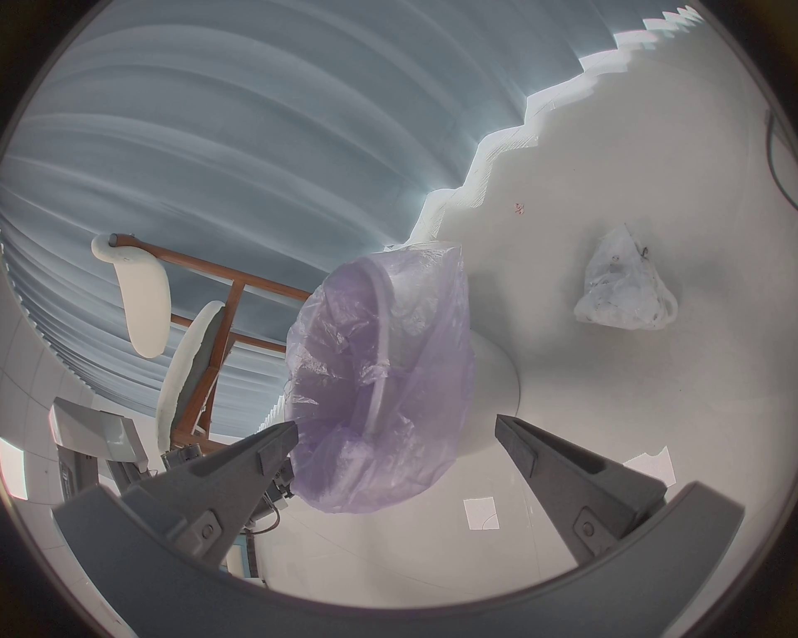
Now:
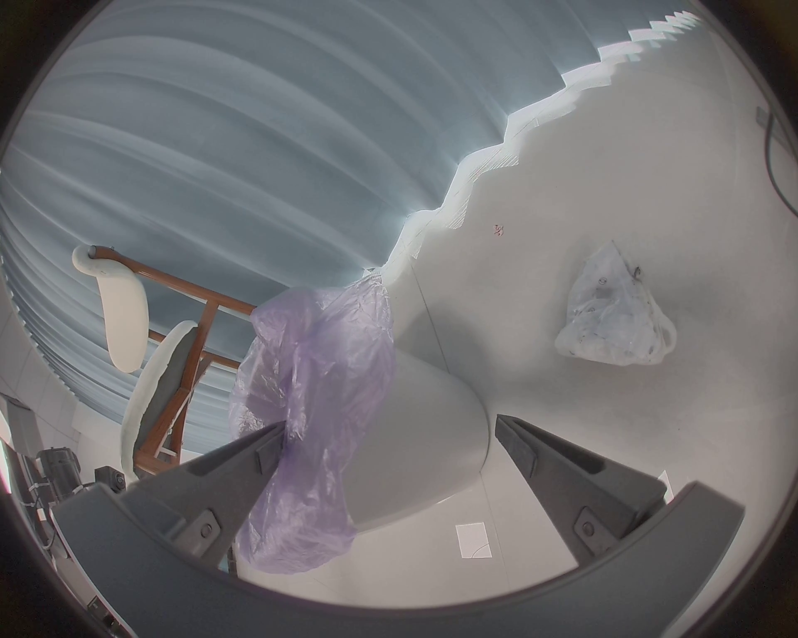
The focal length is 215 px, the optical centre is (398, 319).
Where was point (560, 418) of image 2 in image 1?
[578, 378]
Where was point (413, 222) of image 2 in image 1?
[434, 199]
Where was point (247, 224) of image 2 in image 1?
[270, 204]
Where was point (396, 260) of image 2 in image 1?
[417, 237]
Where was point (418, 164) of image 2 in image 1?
[440, 144]
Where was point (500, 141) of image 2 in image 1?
[520, 122]
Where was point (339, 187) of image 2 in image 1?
[362, 166]
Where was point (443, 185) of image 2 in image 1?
[464, 165]
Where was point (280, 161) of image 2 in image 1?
[303, 142]
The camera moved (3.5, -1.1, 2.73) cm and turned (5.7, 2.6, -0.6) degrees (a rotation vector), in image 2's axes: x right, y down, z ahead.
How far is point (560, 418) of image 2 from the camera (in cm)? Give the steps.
Match in image 1: (578, 378)
Lens distortion: too large to triangulate
Estimated depth: about 18.2 cm
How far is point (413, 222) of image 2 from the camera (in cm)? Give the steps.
Match in image 1: (434, 199)
Lens distortion: too large to triangulate
Estimated depth: about 58.9 cm
